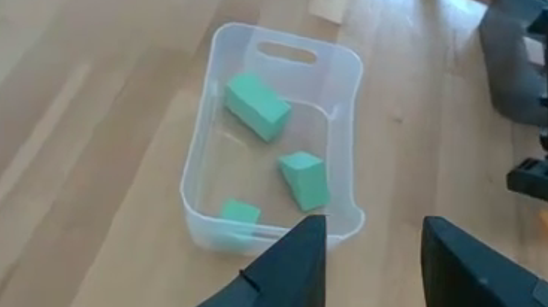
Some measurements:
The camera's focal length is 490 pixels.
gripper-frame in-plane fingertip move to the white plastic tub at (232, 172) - 10.4 centimeters to the left, 11.3 centimeters down
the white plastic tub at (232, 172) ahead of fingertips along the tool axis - 32.3 centimeters
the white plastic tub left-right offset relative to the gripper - 10.4 centimeters to the left
